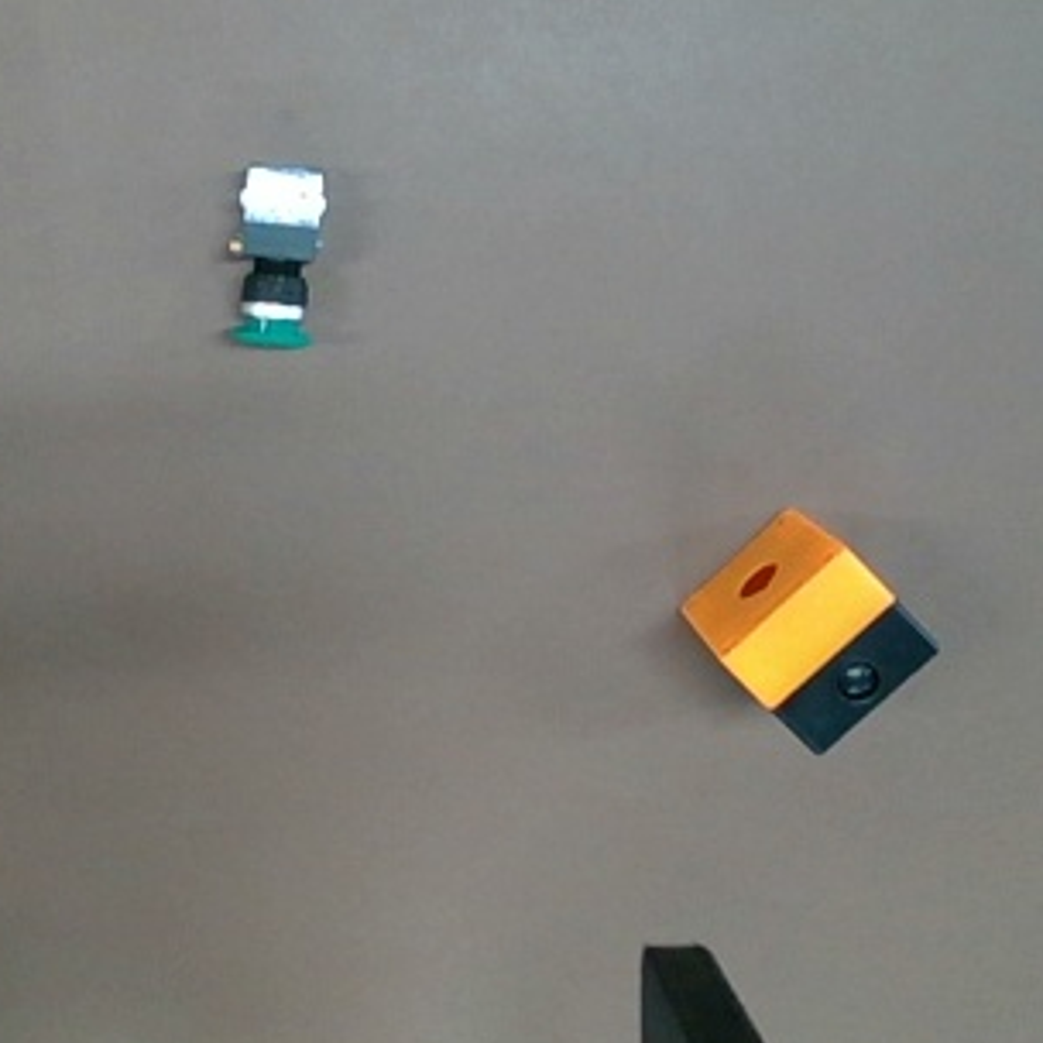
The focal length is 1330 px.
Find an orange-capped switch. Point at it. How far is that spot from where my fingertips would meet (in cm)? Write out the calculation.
Where the fingertips would meet: pixel (253, 972), depth ≈ 16.4 cm
Orange-capped switch: pixel (807, 629), depth ≈ 56.8 cm
Forward = object depth − fingertip depth = 56.8 − 16.4 = 40.4 cm
Right of the fingertips ≈ 21.1 cm
Down from the fingertips ≈ 0.0 cm
Distance = √(forward² + right² + down²) = √(40.4² + 21.1² + 0.0²) = 45.6 cm
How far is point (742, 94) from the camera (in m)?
0.588
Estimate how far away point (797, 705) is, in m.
0.576
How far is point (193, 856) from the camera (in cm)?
67.3
